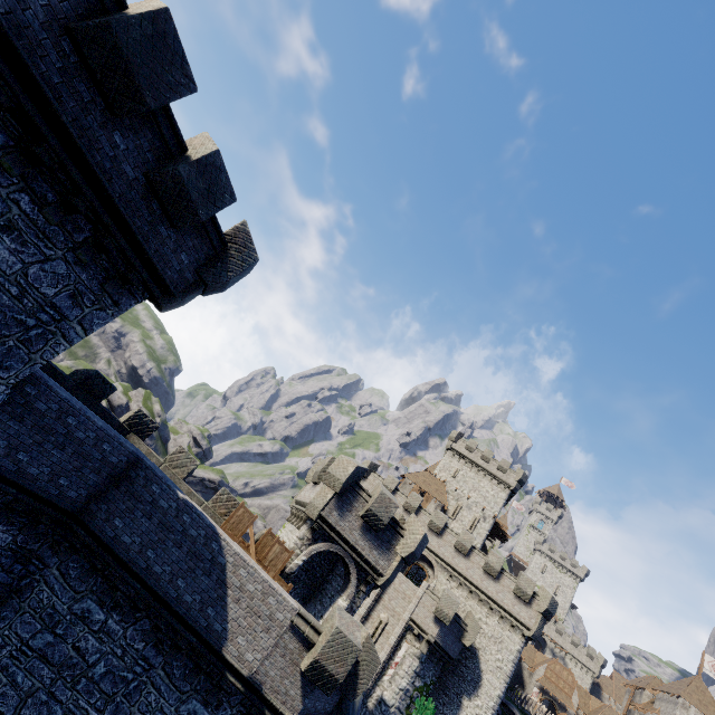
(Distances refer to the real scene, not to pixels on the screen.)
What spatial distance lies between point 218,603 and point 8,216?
13.2m

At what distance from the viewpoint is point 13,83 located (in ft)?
19.9

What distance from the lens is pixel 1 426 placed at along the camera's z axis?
10195 millimetres

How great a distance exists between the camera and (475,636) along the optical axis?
2888 centimetres

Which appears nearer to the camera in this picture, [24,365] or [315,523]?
[24,365]

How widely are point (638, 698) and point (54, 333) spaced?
306 ft

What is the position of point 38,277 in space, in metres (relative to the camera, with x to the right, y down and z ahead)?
(-7.07, -1.77, 7.93)

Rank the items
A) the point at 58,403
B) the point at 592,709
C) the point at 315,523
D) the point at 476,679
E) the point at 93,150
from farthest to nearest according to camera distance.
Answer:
the point at 592,709, the point at 476,679, the point at 315,523, the point at 58,403, the point at 93,150

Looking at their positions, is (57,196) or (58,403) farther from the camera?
(58,403)

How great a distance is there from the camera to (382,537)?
19.5 meters

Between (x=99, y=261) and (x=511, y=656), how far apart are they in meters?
39.6

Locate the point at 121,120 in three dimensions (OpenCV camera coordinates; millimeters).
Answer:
(-4880, -4903, 7383)

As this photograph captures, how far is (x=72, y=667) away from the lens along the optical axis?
11.5 meters

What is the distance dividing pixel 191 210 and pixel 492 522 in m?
51.2

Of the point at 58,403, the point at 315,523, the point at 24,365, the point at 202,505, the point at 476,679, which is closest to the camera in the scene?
the point at 24,365

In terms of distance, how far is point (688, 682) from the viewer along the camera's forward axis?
54.0m

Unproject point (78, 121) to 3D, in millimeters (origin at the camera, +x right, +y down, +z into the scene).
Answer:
(-5366, -4549, 6883)

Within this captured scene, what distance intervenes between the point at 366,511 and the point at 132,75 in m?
19.0

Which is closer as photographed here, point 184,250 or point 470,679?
point 184,250

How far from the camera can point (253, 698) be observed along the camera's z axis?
12.4 m

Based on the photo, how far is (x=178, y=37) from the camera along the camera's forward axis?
706cm

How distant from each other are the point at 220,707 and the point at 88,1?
19.4 m

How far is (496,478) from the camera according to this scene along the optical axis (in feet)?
165
